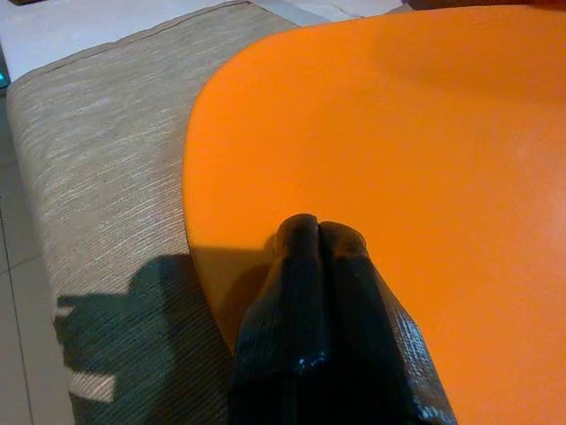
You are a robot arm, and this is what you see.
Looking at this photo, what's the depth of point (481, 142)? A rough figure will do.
That's 6 inches.
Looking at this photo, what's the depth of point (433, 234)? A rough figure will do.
That's 5 inches.
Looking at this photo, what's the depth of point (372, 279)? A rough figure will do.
That's 3 inches.
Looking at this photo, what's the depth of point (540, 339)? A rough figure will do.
That's 4 inches.
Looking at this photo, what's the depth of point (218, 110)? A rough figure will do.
That's 6 inches.
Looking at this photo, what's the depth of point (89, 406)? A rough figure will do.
That's 4 inches.
